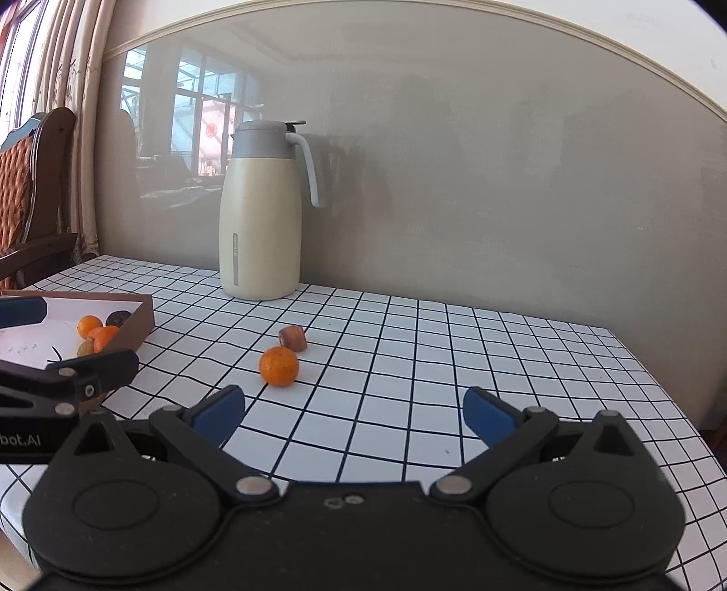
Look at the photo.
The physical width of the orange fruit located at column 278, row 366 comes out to 3.9 cm.
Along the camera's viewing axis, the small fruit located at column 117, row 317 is 35.6 cm out.
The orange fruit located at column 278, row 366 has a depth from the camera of 31.2 cm.
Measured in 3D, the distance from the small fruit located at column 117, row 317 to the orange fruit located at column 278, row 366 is 23.8 cm.
